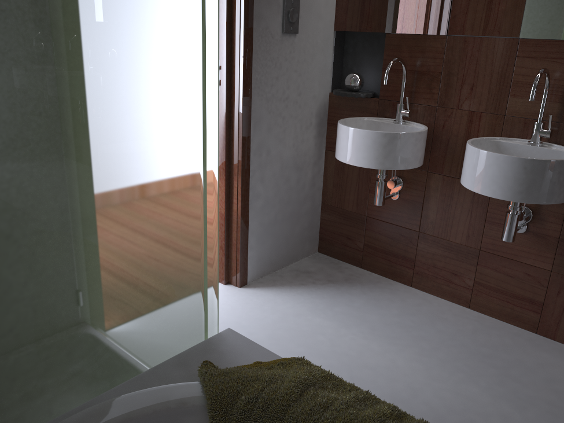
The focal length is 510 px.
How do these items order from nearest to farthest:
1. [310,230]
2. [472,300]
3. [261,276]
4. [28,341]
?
[28,341] → [472,300] → [261,276] → [310,230]

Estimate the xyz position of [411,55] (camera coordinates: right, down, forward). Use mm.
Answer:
(618, -742, 2452)

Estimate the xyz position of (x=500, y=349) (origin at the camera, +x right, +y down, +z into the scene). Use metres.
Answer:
(0.94, 0.60, 2.22)

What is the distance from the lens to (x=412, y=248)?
2678 mm

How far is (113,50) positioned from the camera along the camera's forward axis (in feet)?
3.30

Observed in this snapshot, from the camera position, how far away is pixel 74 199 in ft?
3.36

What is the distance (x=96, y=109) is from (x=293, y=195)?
184 centimetres

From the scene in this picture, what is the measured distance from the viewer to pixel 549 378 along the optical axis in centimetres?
204

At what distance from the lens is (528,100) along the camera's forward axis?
2.15 meters

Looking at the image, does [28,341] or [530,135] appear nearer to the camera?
[28,341]

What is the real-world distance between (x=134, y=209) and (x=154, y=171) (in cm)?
9

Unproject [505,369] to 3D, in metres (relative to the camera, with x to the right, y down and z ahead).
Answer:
(0.91, 0.64, 2.09)

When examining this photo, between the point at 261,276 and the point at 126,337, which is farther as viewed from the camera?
the point at 261,276

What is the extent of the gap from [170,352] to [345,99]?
1827 millimetres

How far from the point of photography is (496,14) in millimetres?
2162

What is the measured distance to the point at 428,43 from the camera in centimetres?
238

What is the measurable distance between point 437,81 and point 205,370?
5.91 ft

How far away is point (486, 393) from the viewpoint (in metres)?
1.94

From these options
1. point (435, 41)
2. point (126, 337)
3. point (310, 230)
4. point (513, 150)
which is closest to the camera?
point (126, 337)

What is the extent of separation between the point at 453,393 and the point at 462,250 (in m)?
0.79

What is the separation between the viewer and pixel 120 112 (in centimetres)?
105

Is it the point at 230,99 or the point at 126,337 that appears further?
the point at 230,99

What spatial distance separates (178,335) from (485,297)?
1.69m
